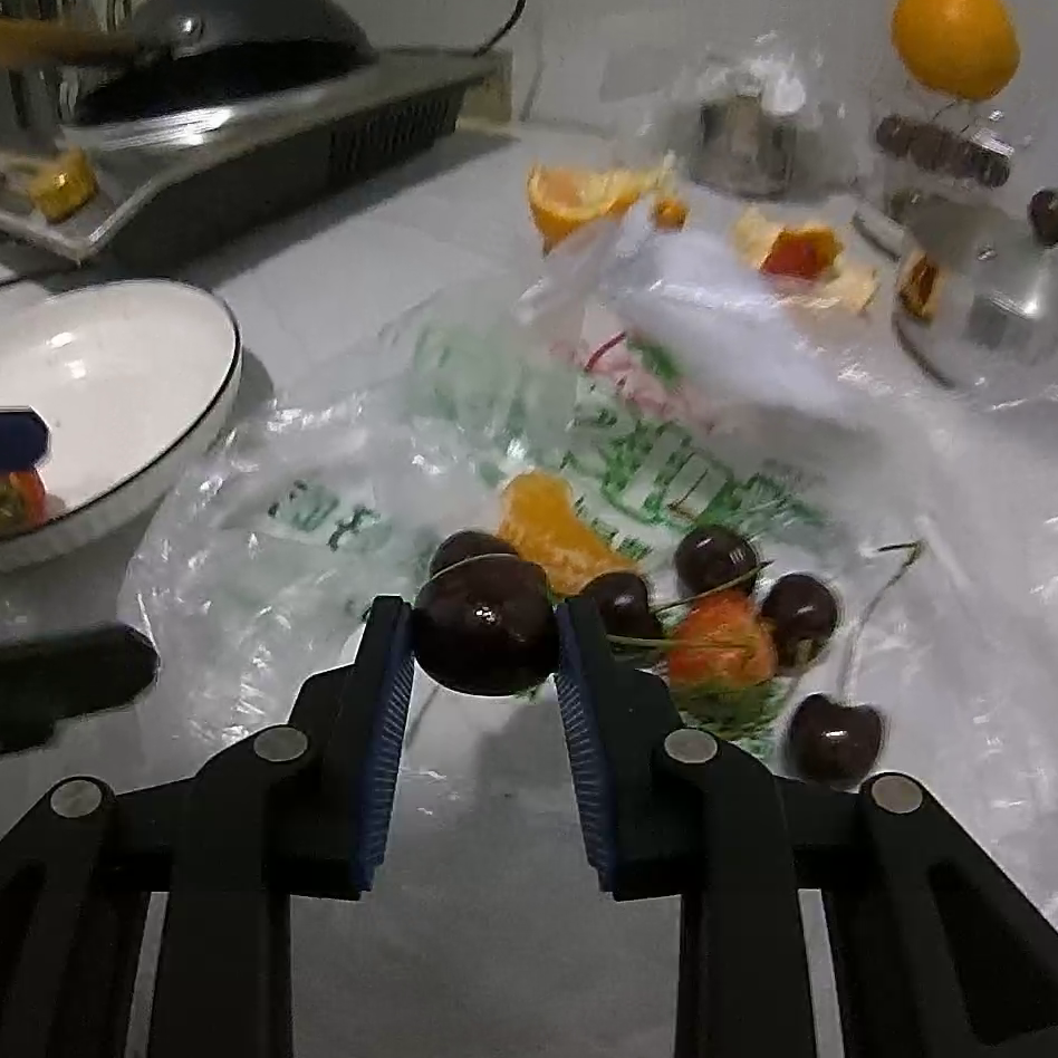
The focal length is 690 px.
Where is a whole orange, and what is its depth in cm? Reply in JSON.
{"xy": [954, 32], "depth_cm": 30.3}
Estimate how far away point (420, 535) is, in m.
0.233
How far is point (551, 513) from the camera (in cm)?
21.9
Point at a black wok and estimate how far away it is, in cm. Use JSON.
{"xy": [222, 39], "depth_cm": 46.1}
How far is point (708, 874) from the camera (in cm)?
5.6
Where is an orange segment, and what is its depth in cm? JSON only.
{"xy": [559, 529], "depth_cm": 21.4}
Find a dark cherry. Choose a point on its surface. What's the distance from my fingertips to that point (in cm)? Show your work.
Where the fingertips would meet: pixel (487, 623), depth ≈ 12.9 cm
Dark cherry: pixel (486, 624), depth ≈ 11.5 cm
Ahead = object depth − fingertip depth = 11.5 − 12.9 = -1.4 cm
Right of the fingertips ≈ 0.0 cm
Down from the fingertips ≈ -0.4 cm
Distance = √(ahead² + right² + down²) = √((-1.4)² + 0.0² + (-0.4)²) = 1.5 cm
